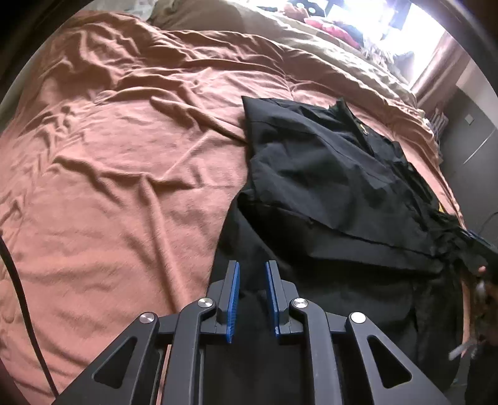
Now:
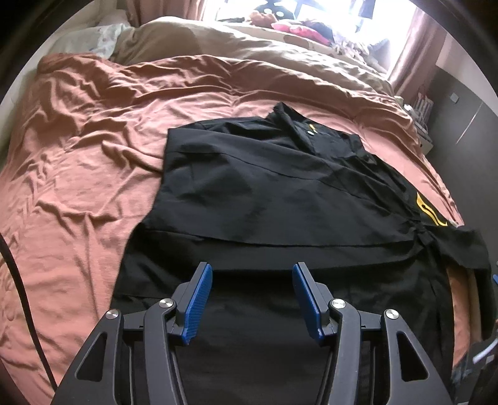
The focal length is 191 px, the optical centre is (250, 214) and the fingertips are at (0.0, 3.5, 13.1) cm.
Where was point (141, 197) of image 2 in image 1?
[223, 165]
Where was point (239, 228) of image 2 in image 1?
[342, 218]
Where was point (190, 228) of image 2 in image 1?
[301, 209]
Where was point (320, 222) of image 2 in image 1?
[394, 223]
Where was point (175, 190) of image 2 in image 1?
[273, 163]
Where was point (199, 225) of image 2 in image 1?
[308, 207]
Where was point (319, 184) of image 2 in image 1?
[390, 189]
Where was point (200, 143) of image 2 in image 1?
[291, 119]
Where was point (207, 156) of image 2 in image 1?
[299, 135]
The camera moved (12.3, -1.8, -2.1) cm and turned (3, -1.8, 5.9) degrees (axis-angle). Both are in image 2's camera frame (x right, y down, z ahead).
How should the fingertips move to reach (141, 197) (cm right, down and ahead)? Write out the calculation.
Same point in image 1: (223, 165)
Lens distortion: too large to triangulate
Depth by eye ≈ 23.4 cm
Right of the camera ≈ -15.2 cm
Down from the camera ≈ -2.4 cm
From the fingertips = (right, down, depth) − fingertips = (-15.2, -2.4, 23.4) − (0.0, 3.5, 13.1) = (-15.2, -5.9, 10.3) cm
Between the fingers? no
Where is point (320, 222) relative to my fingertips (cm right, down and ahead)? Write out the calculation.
Same point in image 1: (394, 223)
Lens distortion: too large to triangulate
Depth by eye ≈ 24.5 cm
Right of the camera ≈ 9.4 cm
Down from the camera ≈ 1.0 cm
From the fingertips = (right, down, depth) − fingertips = (9.4, 1.0, 24.5) − (0.0, 3.5, 13.1) = (9.4, -2.5, 11.4) cm
Between the fingers? no
